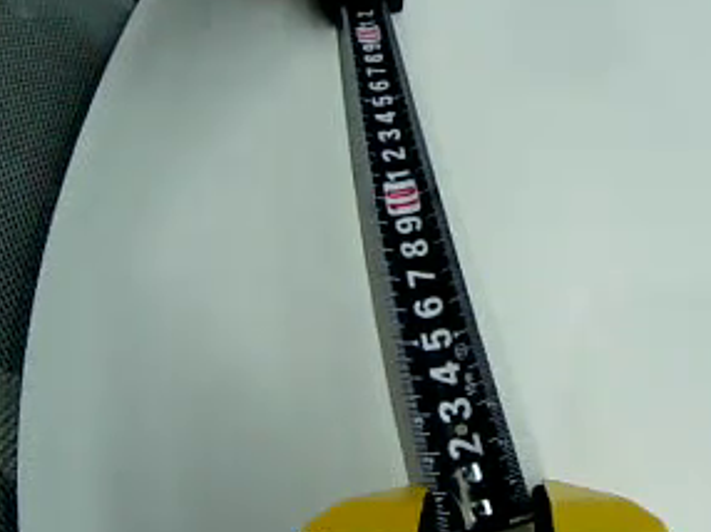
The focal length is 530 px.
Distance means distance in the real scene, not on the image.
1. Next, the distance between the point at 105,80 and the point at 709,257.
319 mm
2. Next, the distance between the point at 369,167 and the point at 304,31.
120 mm
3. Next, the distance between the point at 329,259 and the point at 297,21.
156 mm
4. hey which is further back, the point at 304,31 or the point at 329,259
the point at 304,31
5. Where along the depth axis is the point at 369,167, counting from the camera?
178 mm
